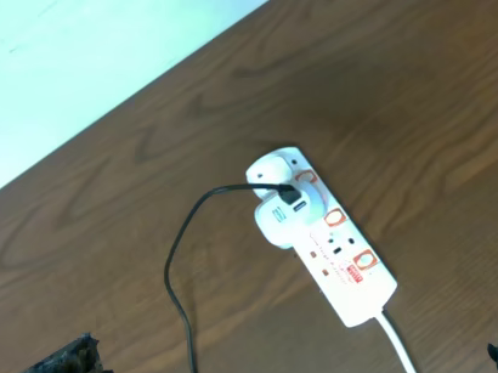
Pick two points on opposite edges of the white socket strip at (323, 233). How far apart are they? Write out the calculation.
Actual span ≈ 6.4 cm
Opposite edges: (298, 252), (347, 215)
Span in pixels = √((347 - 298)² + (252 - 215)²) = 61 px
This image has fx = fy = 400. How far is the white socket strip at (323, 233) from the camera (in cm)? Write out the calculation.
Distance = focal length × actual span / span in pixels = 400 × 6.4 / 61 = 42.0 cm
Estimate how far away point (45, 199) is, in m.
0.539
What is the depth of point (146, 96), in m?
0.544
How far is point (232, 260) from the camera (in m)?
0.452
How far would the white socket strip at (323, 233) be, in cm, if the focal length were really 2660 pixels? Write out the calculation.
Distance = focal length × actual span / span in pixels = 2660 × 6.4 / 61 = 279.1 cm
